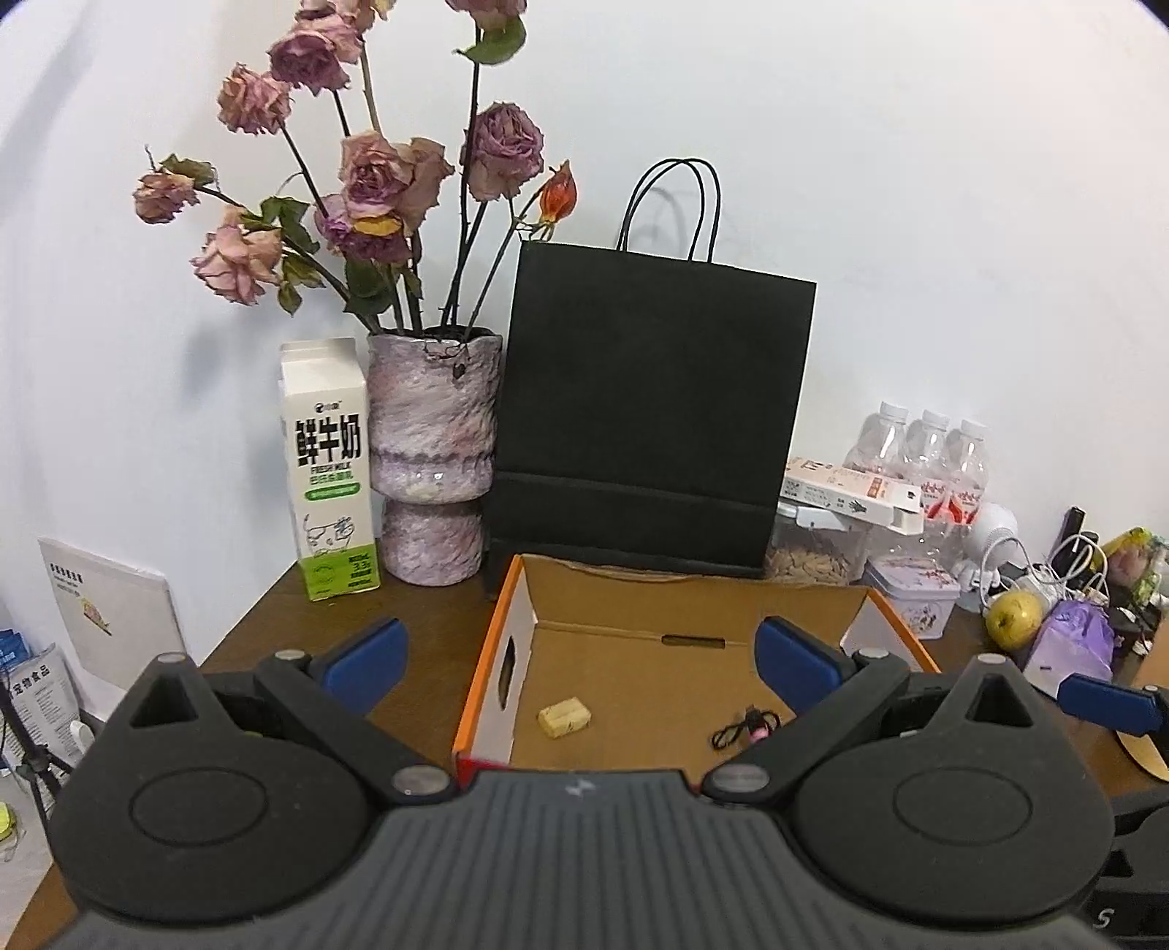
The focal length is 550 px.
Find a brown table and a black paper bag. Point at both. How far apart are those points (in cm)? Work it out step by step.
Brown table: at (249, 642), depth ≈ 39.1 cm
Black paper bag: at (651, 416), depth ≈ 45.7 cm
Offset across the image ≈ 39.4 cm
Depth offset = 45.7 - 39.1 = 6.6 cm
Total distance = sqrt(offset across the image^2 + depth offset^2) = sqrt(39.4^2 + 6.6^2) = 39.9 cm
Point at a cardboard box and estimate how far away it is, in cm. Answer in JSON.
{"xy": [504, 636], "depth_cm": 36.2}
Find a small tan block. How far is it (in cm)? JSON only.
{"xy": [564, 717], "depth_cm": 35.8}
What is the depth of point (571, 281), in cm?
42.9
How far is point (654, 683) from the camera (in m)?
0.420
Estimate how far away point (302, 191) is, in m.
0.486
